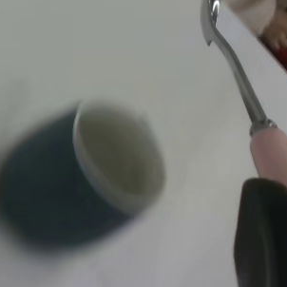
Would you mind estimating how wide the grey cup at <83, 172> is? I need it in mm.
77 mm or so.
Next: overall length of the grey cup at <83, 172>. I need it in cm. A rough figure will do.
11 cm.
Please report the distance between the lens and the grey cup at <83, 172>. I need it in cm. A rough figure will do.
It's roughly 33 cm from the lens.
